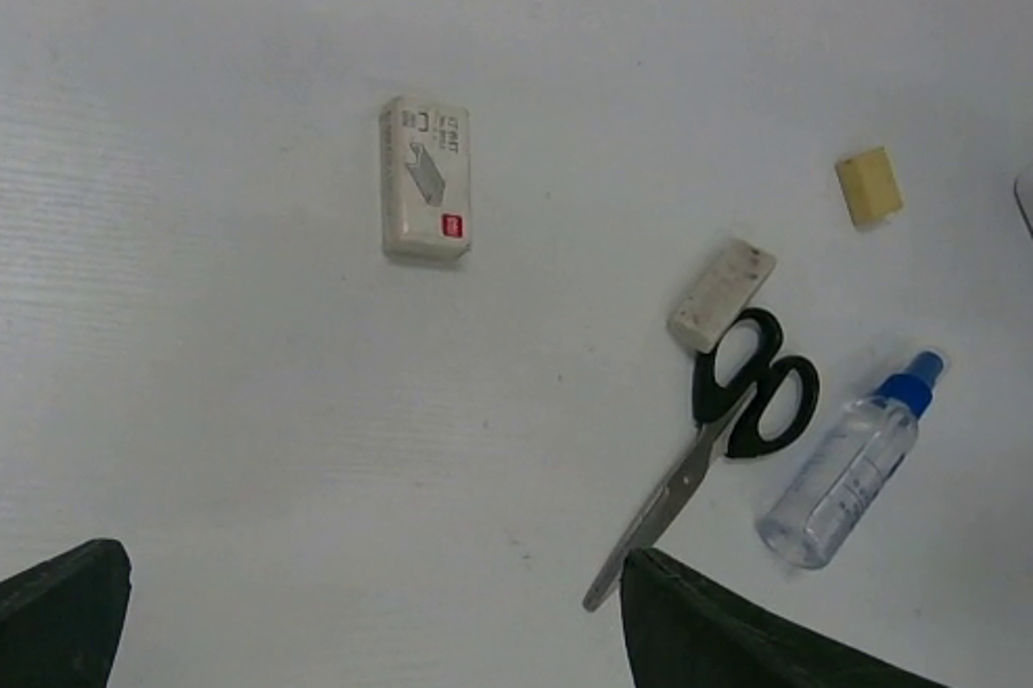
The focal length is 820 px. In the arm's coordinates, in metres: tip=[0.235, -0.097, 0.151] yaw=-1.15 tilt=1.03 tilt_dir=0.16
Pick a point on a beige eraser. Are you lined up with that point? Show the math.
Beige eraser: pixel (870, 187)
Going straight down, the gripper lands at: (220, 550)
Offset right in the picture ≈ 0.300 m
Offset up in the picture ≈ 0.174 m
Picture right, in the arm's axes = (cos(yaw), sin(yaw)) = (cos(-1.15), sin(-1.15)) = (0.408, -0.913)
Picture up, in the arm's axes = (-sin(yaw), cos(yaw)) = (0.913, 0.408)
Move = offset right × picture right + offset up × picture up = 0.300 × (0.408, -0.913) + 0.174 × (0.913, 0.408) = (0.281, -0.203) m
Target = tip + move = (0.235, -0.097) + (0.281, -0.203) = (0.516, -0.300) m
Length of the move = √(0.281² + (-0.203)²) = 0.347 m
Lined up (within 0.02 m)? 0.347 ≥ 0.02, so no
